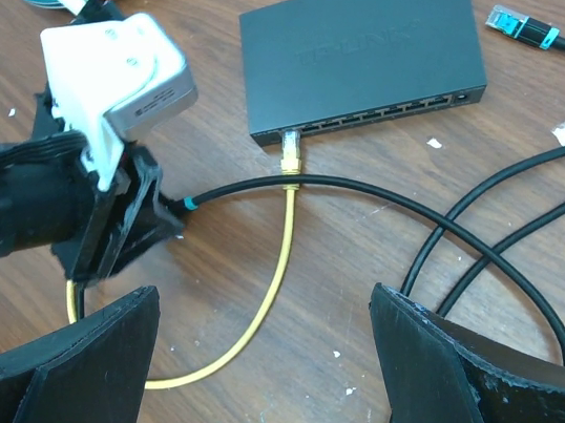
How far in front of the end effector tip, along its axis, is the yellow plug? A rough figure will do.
The yellow plug: 15 centimetres.
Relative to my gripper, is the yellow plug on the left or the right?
My answer: right.
